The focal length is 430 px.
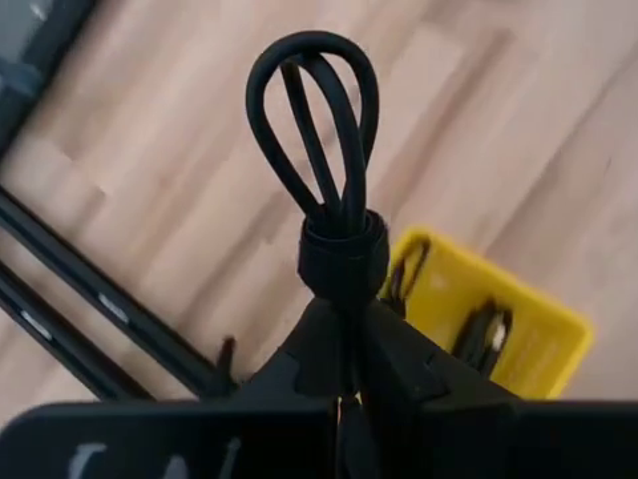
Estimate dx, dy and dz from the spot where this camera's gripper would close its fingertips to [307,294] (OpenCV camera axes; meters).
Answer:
(-0.017, 0.023, 0.226)

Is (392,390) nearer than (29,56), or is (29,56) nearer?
(392,390)

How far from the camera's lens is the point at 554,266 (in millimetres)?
306

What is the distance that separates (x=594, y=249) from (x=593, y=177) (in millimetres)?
50

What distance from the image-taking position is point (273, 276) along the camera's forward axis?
34.1 centimetres

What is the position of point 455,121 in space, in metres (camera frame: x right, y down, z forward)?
(0.101, -0.088, 0.323)

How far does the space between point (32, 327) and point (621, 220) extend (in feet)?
1.525

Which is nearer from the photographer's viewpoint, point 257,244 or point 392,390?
point 392,390

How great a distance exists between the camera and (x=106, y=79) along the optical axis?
0.377 meters

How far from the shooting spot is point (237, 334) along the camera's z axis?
344 mm

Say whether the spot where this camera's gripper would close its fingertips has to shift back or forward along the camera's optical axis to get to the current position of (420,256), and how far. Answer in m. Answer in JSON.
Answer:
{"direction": "forward", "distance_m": 0.153}

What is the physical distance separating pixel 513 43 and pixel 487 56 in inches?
0.81

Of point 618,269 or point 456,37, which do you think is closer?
point 618,269

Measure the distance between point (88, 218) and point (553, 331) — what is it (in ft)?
1.211

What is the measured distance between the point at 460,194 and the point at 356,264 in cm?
24.8

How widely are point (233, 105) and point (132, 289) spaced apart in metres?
0.177

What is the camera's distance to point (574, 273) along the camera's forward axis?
303 mm

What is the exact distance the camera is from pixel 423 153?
326 mm

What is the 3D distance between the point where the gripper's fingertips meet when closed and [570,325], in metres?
0.187

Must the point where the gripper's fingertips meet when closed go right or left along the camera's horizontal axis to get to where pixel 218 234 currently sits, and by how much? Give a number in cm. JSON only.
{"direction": "left", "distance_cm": 9.0}

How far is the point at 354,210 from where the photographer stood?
3.69 inches

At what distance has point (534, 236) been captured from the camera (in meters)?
0.309

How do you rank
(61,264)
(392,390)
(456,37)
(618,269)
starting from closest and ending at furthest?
1. (392,390)
2. (618,269)
3. (456,37)
4. (61,264)

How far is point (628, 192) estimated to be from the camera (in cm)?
30.0

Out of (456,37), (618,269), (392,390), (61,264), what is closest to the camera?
(392,390)

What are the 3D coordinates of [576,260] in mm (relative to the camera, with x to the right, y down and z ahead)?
(180, 14, 303)

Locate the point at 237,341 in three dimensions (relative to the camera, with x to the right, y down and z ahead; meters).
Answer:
(-0.066, 0.082, 0.343)
